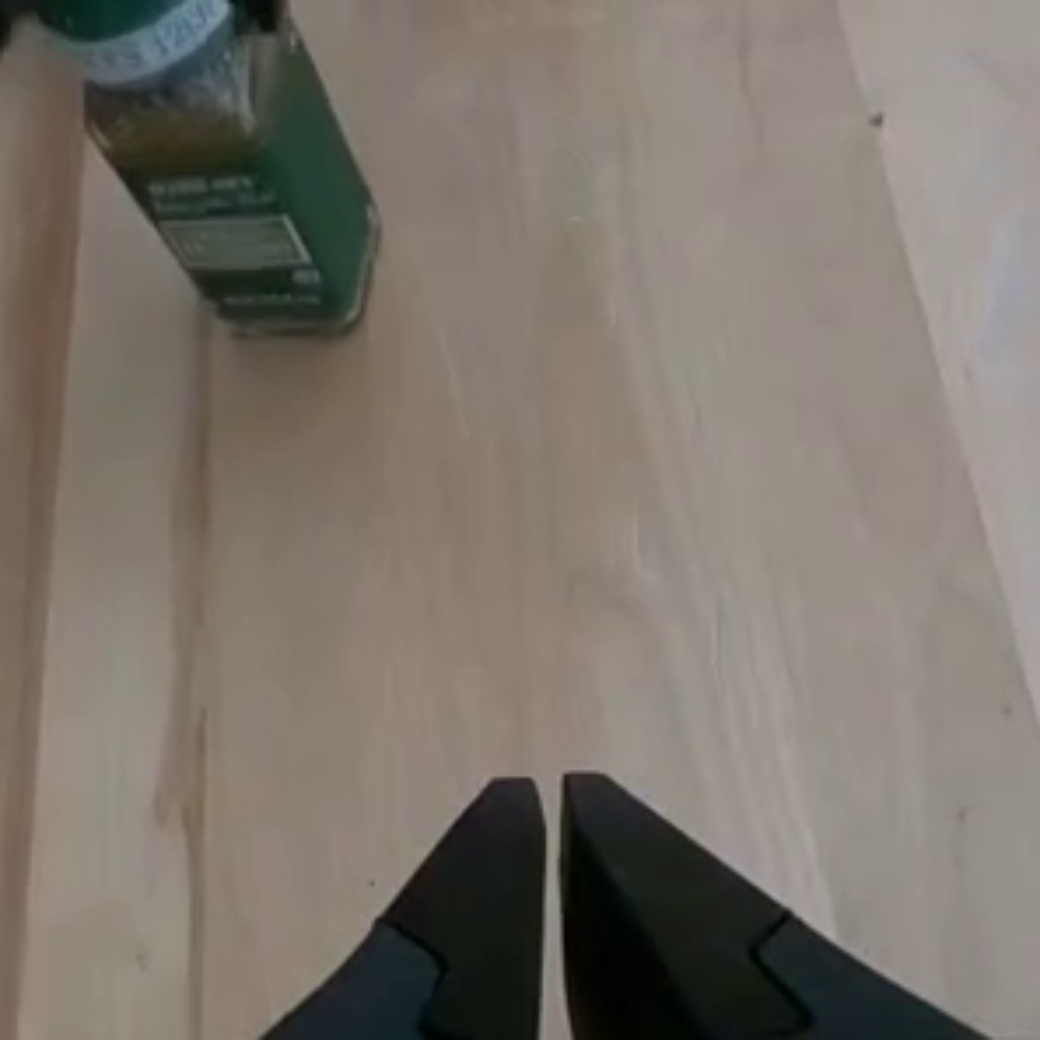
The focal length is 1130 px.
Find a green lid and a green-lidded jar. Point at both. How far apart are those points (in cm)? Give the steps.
Green lid: pixel (131, 47), depth ≈ 22.9 cm
Green-lidded jar: pixel (215, 131), depth ≈ 24.8 cm
Difference in the image plane ≈ 1.6 cm
Depth difference = 24.8 - 22.9 = 1.9 cm
Total distance = √(difference in the image plane² + depth difference²) = √(1.6² + 1.9²) = 2.5 cm
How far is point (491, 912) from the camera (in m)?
0.075
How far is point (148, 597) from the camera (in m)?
0.301
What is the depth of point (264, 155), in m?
0.257
